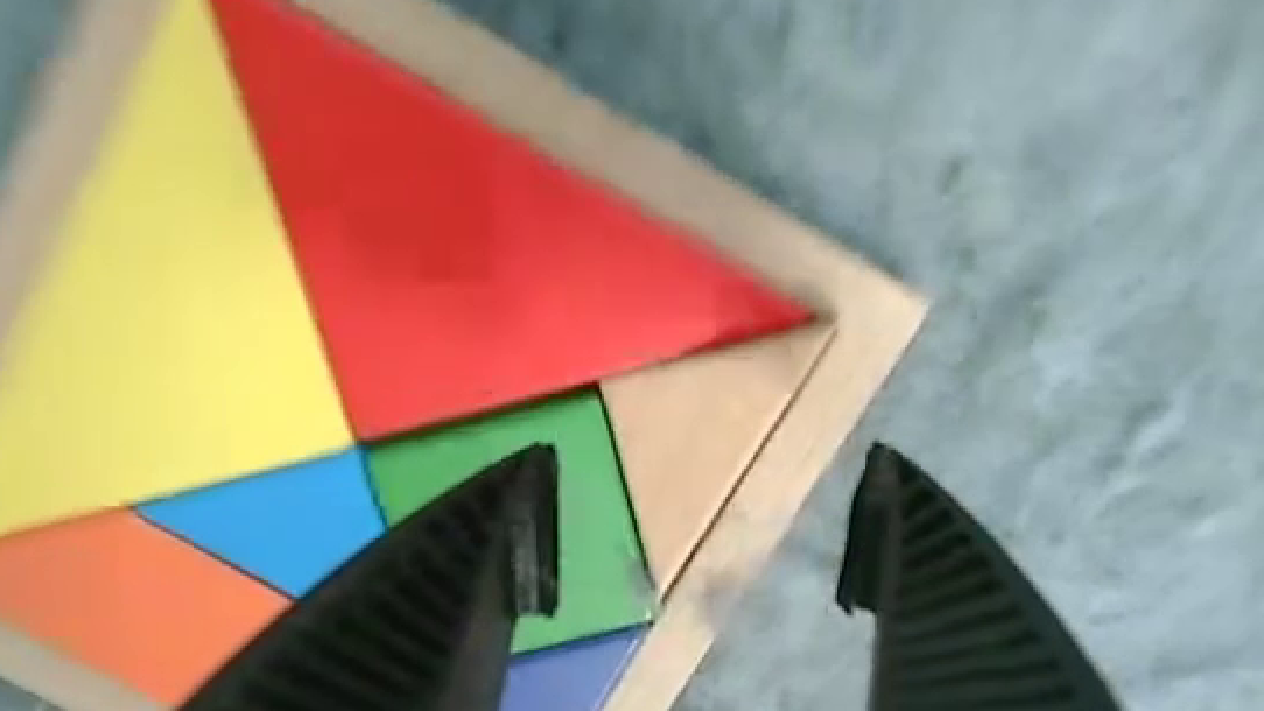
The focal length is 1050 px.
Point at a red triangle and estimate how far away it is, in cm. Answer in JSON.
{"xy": [476, 280], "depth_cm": 14.7}
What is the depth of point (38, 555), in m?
0.16
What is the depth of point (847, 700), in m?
0.17
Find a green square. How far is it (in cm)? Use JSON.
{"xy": [607, 595], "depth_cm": 15.7}
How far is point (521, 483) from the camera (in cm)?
11.4
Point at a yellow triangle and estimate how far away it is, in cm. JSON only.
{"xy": [162, 364], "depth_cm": 15.0}
